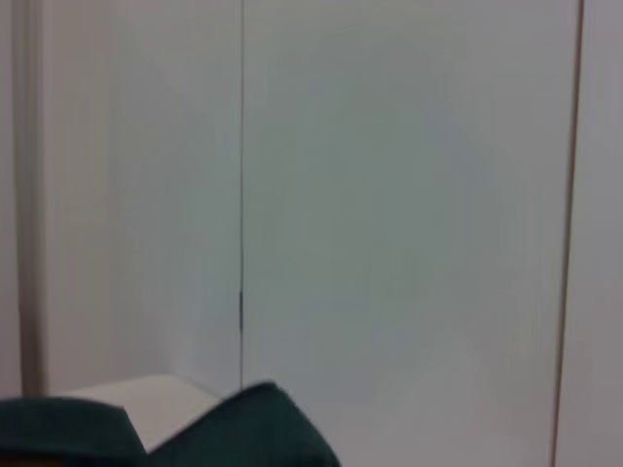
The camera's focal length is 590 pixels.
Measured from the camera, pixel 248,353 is 26.2 inches away.
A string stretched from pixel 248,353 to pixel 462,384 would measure 11.3 inches.
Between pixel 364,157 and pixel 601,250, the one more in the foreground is pixel 601,250.
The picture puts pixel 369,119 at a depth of 19.9 inches.
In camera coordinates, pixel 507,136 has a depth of 15.7 inches.
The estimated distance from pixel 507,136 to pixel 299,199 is 9.2 inches.
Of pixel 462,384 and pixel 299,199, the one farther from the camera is pixel 299,199.
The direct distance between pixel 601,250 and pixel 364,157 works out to 8.6 inches.
